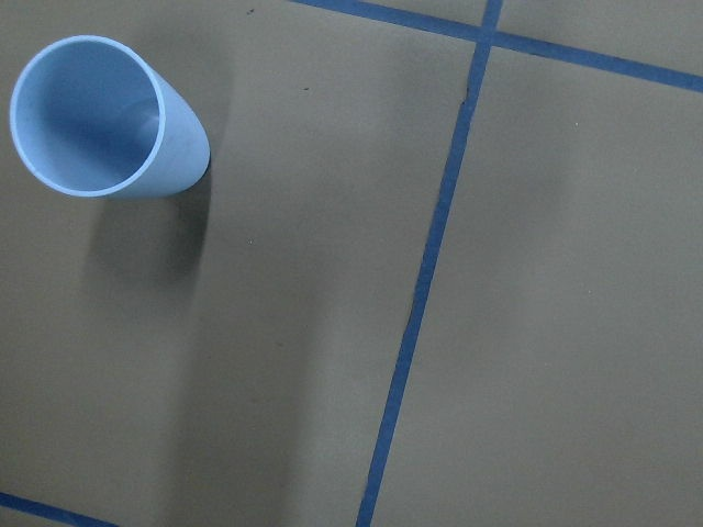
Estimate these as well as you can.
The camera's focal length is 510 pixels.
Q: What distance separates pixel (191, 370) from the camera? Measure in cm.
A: Roughly 35.8 centimeters.
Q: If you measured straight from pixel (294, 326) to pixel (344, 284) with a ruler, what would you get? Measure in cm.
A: About 4.5 centimeters.
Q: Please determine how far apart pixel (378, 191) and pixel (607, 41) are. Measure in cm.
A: Just about 18.0 centimeters.
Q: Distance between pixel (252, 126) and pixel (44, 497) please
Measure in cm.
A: Somewhere around 30.7 centimeters.
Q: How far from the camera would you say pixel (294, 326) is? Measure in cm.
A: The depth is 35.3 centimeters.
